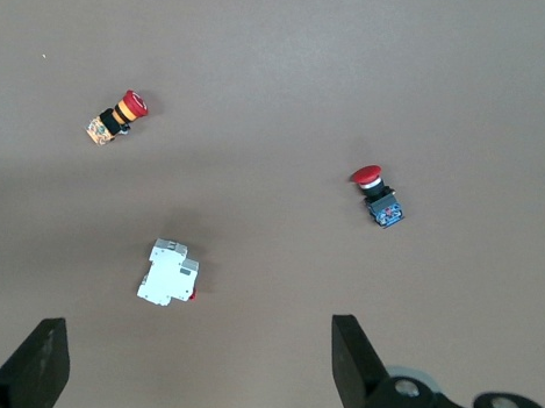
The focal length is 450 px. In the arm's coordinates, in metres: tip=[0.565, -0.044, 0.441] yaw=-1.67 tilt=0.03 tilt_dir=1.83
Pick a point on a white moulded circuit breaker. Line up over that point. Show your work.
White moulded circuit breaker: at (173, 272)
Where the gripper would land: (226, 164)
Gap right in the picture ≈ -0.071 m
Gap up in the picture ≈ -0.137 m
Picture right, in the arm's axes = (cos(yaw), sin(yaw)) = (cos(-1.67), sin(-1.67)) = (-0.099, -0.995)
Picture up, in the arm's axes = (-sin(yaw), cos(yaw)) = (0.995, -0.099)
Move = gap right × picture right + gap up × picture up = -0.071 × (-0.099, -0.995) + (-0.137) × (0.995, -0.099) = (-0.129, 0.084) m
Goal = tip + move = (0.565, -0.044) + (-0.129, 0.084) = (0.436, 0.040) m
Distance to move = √((-0.129)² + 0.084²) = 0.154 m
Lined up to begin with (within 0.02 m)? 0.154 ≥ 0.02, so no
